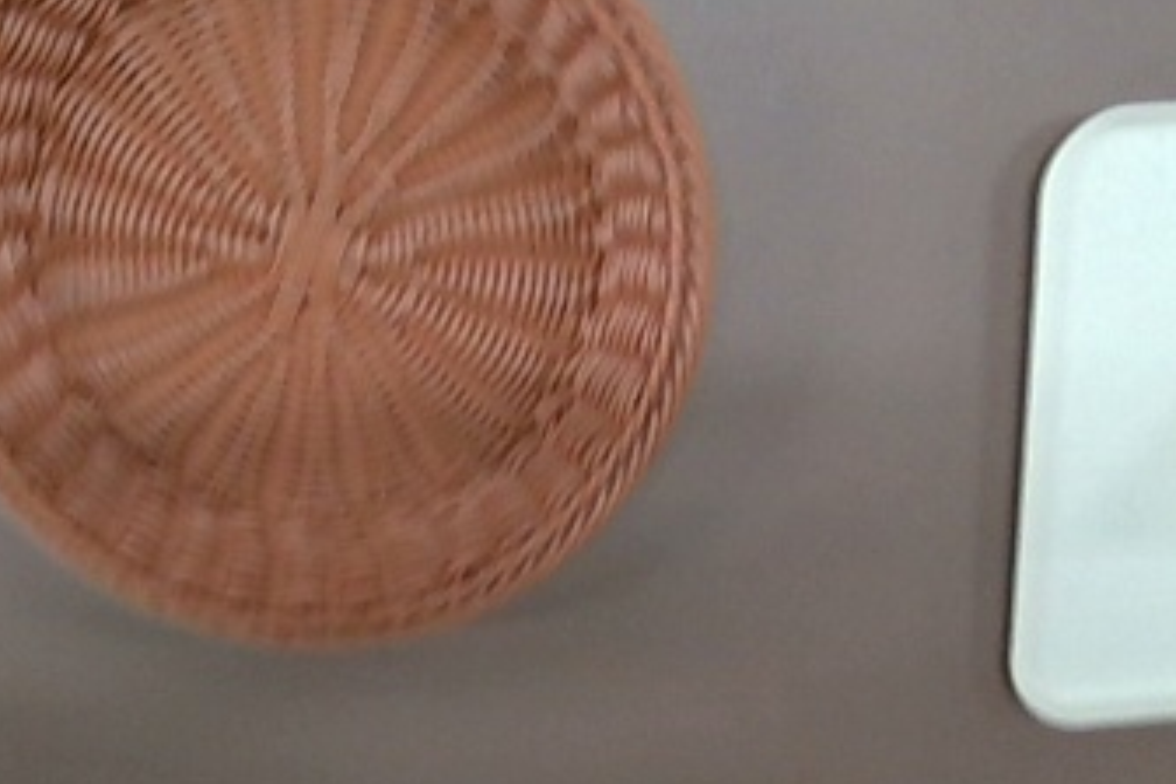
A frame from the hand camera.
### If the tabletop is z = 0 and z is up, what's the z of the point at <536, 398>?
About 1.8 centimeters

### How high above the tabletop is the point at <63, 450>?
About 2.9 centimeters

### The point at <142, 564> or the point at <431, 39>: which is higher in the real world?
The point at <142, 564>

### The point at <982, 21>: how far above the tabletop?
About 0.0 centimeters

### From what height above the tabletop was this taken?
About 54.9 centimeters

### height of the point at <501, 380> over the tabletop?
About 1.5 centimeters

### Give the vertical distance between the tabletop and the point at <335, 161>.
About 1.5 centimeters

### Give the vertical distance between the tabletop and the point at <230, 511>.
About 1.7 centimeters

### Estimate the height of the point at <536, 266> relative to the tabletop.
About 1.7 centimeters

